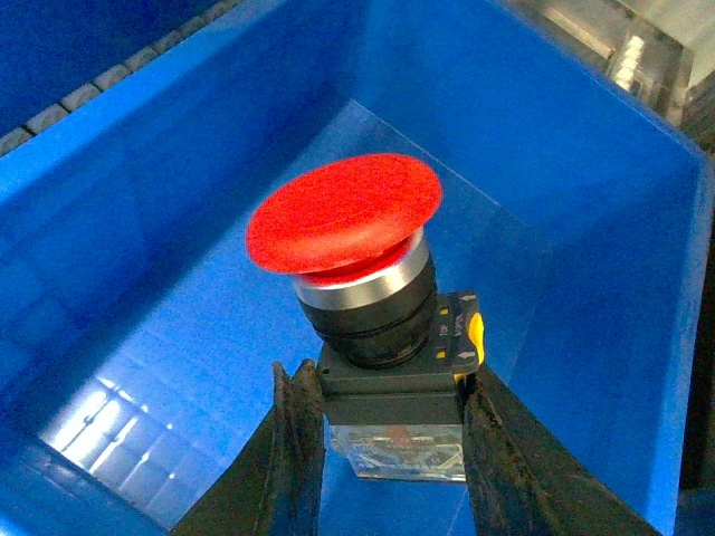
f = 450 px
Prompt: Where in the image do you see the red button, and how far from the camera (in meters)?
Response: (348, 213), 0.077m

